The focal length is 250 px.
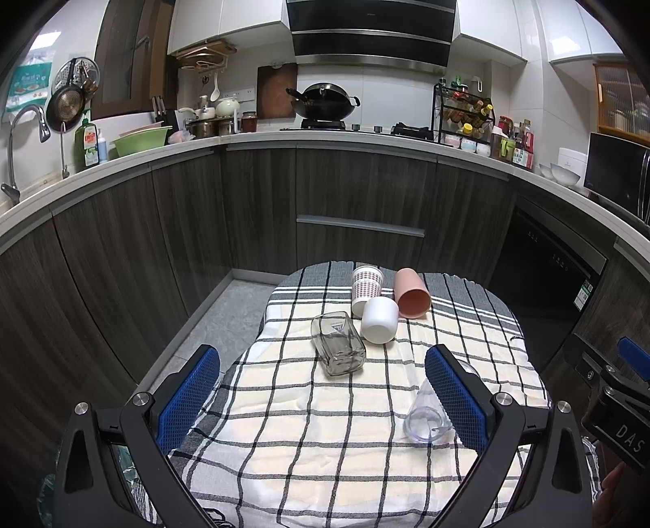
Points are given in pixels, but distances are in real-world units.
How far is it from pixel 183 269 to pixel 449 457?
107.9cm

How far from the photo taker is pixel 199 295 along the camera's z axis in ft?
3.607

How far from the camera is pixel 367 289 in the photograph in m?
0.496

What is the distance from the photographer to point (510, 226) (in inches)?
35.28

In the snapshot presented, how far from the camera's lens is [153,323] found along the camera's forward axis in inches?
31.02

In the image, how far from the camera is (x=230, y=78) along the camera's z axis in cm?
123.9

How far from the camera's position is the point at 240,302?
1290mm

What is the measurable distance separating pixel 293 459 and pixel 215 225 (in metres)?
1.128

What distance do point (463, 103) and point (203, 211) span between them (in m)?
1.494

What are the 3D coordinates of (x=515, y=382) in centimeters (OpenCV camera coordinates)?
(36.9, 20.3, 33.8)

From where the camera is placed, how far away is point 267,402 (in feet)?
1.093

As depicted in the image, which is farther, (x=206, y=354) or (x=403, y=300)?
(x=403, y=300)

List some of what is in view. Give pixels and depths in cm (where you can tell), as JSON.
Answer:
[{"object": "pink cup", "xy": [411, 291], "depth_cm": 51.3}, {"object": "square clear glass", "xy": [338, 343]}, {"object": "white cup", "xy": [380, 319], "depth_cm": 41.9}, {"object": "patterned paper cup", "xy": [366, 286], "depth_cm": 50.0}, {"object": "checked cloth", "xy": [325, 447], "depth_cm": 27.6}]

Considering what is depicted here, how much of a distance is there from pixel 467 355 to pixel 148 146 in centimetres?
142.4

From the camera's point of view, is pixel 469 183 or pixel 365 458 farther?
pixel 469 183

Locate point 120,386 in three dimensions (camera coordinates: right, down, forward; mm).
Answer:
(-698, 384, 591)

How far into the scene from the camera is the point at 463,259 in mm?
1093

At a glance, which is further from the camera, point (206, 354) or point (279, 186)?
point (279, 186)
